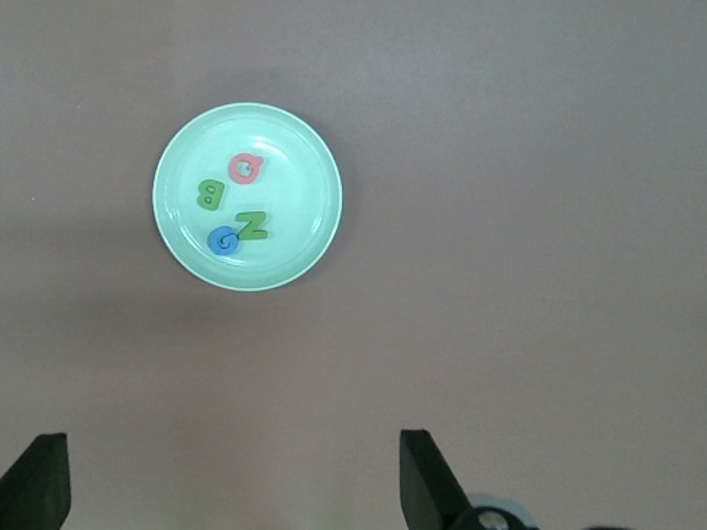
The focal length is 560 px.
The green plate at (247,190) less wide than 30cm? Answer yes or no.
Yes.

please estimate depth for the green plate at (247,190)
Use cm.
60.7cm.

